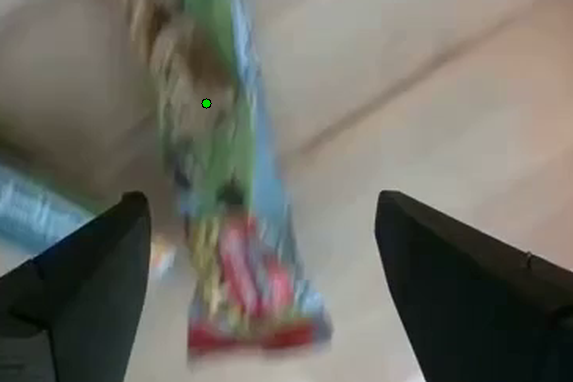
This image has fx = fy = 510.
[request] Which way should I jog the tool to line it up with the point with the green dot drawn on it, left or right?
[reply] left
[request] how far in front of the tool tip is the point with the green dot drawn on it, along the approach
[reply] ~27mm
